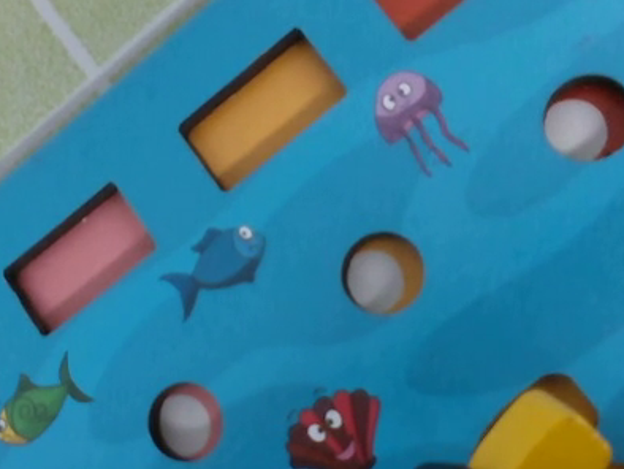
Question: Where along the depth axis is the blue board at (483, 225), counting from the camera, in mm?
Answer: The blue board at (483, 225) appears at a camera distance of 152 mm.

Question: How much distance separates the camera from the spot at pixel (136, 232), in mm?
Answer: The camera sees the spot at pixel (136, 232) at a depth of 169 mm.

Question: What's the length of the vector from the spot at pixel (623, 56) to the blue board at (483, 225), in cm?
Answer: The spot at pixel (623, 56) and the blue board at (483, 225) are 3.2 cm apart.

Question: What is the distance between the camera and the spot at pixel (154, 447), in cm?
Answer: In camera coordinates, the spot at pixel (154, 447) has a depth of 15.8 cm.

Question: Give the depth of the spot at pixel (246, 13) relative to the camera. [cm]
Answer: The camera sees the spot at pixel (246, 13) at a depth of 16.9 cm.

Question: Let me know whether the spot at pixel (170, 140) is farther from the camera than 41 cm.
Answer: no

